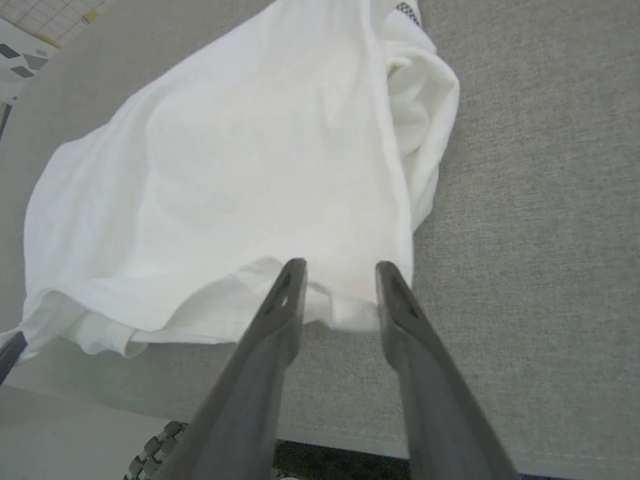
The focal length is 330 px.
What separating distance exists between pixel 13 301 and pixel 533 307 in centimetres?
48.6

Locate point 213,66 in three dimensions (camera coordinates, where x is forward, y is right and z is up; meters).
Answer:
(0.193, -0.063, 0.103)

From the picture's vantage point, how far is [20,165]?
1.377 ft

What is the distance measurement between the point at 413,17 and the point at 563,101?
0.084 meters

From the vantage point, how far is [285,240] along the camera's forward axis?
0.163 meters

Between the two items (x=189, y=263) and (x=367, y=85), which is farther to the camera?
(x=189, y=263)

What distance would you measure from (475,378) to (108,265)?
23.0 cm

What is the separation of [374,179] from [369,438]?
0.118 m

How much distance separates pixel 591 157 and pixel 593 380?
84mm

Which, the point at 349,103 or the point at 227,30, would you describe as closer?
the point at 349,103

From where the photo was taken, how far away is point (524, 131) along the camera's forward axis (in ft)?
0.444

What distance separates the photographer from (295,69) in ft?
0.527

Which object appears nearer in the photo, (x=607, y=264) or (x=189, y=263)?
(x=607, y=264)

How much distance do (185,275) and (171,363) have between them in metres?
0.073

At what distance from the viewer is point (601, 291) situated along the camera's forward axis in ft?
0.378

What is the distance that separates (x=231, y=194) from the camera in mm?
181

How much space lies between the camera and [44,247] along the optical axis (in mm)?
253

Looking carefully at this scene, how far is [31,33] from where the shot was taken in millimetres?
1042

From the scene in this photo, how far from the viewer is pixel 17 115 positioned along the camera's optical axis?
0.495m

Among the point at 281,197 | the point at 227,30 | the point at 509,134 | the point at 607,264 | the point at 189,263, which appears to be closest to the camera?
the point at 607,264

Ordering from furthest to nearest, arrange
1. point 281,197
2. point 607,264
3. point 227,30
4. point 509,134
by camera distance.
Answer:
point 227,30, point 281,197, point 509,134, point 607,264

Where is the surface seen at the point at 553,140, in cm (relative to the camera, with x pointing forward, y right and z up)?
(12.9, 9.5, 4.1)

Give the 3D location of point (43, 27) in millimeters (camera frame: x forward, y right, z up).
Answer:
(1023, -897, 691)
